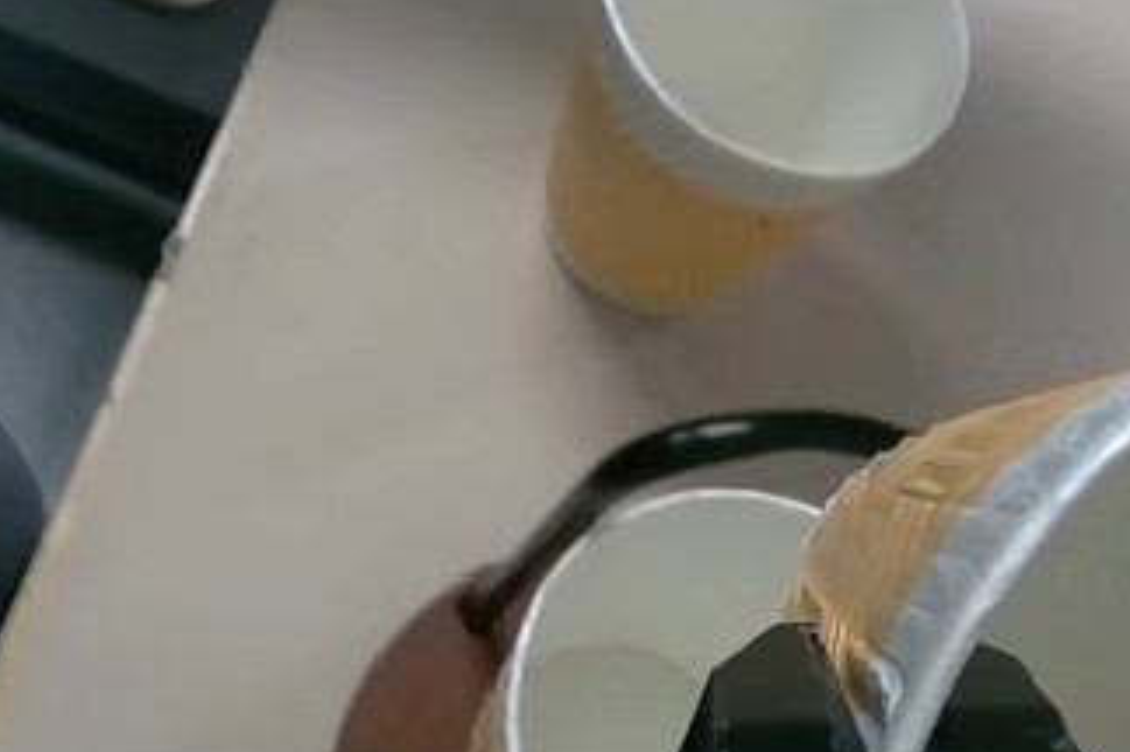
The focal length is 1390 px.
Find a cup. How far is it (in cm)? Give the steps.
Location: (771, 64)
Edge pixels: (589, 46), (948, 125)
Size in pixels = sqrt((948 - 589)^2 + (125 - 46)^2) = 368 px
Real size: about 7.0 cm
Distance = focal length * real size / size in pixels = 1390 * 7.0 / 368 = 26.4 cm
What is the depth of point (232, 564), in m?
0.280
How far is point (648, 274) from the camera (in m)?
0.303
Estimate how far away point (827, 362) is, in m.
0.338
